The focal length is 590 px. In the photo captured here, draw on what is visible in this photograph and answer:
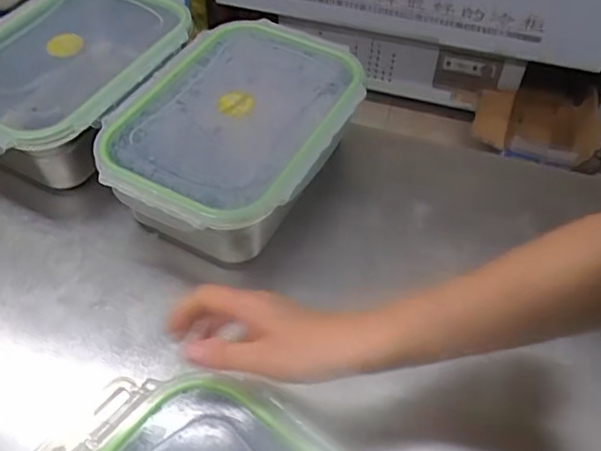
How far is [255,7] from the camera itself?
83.68 inches

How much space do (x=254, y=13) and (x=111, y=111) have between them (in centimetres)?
160.5

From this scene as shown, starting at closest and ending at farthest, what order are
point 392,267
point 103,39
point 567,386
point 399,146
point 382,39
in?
point 567,386 < point 392,267 < point 399,146 < point 103,39 < point 382,39

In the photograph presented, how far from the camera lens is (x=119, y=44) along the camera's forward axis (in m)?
0.819

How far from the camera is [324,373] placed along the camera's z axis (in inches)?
15.60

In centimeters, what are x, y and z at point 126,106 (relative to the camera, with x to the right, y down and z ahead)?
(-18.9, -12.9, 63.6)

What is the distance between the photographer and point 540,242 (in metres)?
0.397

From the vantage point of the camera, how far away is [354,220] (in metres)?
0.656

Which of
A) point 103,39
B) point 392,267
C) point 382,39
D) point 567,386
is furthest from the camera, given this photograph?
point 382,39

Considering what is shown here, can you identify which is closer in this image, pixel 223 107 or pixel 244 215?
pixel 244 215

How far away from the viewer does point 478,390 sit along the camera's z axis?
0.514 meters

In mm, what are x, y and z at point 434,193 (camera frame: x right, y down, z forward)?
(150, -36, 659)

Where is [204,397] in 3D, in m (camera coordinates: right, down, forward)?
(-0.068, 0.122, 0.415)

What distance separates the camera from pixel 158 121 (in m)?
0.610

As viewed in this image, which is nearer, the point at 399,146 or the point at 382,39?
the point at 399,146

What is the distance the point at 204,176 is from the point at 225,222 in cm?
5.6

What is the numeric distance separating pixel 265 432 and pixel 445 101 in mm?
1954

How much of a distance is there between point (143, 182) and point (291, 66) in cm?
23.0

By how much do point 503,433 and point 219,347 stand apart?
264mm

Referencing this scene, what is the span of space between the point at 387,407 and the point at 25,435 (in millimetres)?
308

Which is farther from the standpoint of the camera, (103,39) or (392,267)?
(103,39)

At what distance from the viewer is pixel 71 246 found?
63.7cm

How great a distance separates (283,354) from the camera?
0.395m
